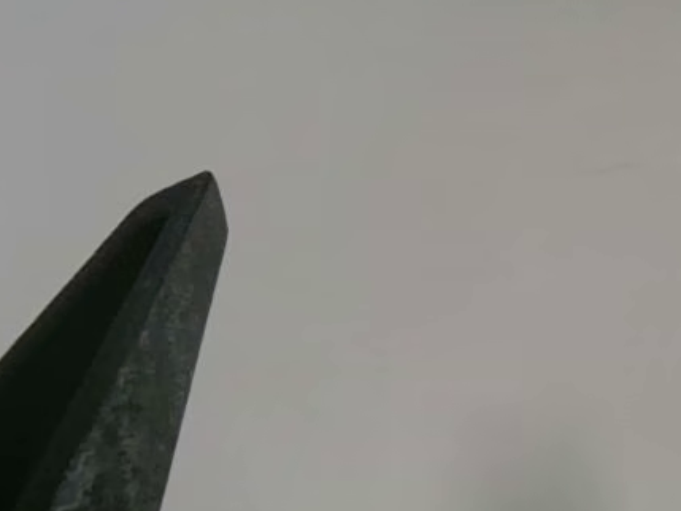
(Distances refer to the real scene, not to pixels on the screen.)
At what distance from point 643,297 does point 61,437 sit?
202mm

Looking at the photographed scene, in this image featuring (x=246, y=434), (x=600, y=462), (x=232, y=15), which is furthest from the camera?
(x=232, y=15)

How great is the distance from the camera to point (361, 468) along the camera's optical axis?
0.253 metres

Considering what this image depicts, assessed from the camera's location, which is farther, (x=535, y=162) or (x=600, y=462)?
(x=535, y=162)

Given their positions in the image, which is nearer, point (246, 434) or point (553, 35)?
point (246, 434)

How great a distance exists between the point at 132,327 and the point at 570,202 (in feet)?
0.674

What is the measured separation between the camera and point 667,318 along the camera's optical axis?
0.256 meters

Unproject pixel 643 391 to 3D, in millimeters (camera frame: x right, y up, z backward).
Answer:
(75, -34, -246)

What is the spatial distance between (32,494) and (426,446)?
0.180 meters

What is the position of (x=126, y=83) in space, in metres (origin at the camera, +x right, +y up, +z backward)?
(-0.069, 0.058, -0.356)

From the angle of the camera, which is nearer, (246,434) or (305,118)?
(246,434)

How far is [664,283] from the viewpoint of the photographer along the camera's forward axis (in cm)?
26.2

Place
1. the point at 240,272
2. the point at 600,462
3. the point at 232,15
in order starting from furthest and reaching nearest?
the point at 232,15
the point at 240,272
the point at 600,462

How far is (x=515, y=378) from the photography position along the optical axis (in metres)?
0.257

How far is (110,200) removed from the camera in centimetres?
32.5

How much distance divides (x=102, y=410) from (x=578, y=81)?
24.9 cm

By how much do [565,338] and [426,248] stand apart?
49 millimetres

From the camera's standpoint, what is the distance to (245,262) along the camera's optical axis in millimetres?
299

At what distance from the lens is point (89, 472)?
0.086m

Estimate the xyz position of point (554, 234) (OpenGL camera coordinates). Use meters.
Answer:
(0.060, 0.006, -0.279)

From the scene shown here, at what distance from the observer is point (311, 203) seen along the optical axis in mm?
306

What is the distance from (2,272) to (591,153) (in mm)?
175

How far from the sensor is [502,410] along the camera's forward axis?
253mm
